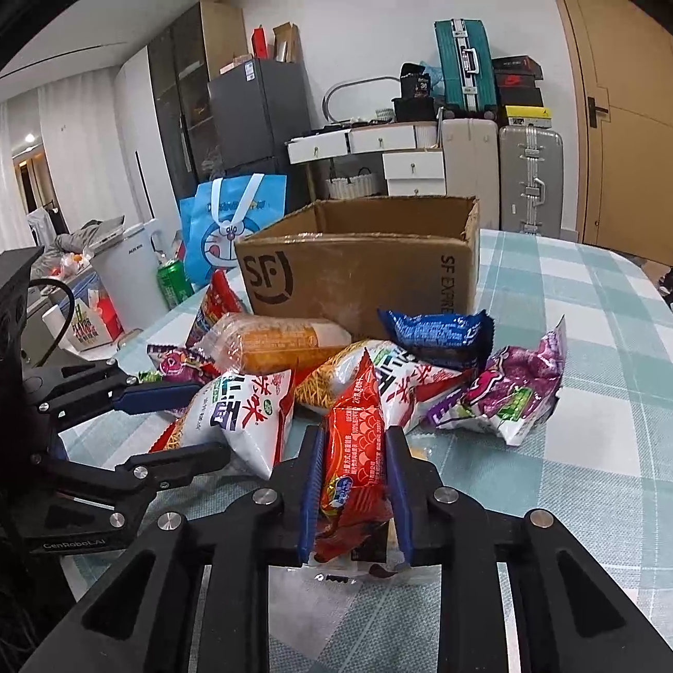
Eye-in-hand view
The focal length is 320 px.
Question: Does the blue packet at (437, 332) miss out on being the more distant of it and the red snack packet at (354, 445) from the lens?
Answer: no

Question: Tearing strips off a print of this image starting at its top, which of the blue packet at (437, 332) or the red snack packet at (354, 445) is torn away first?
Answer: the blue packet

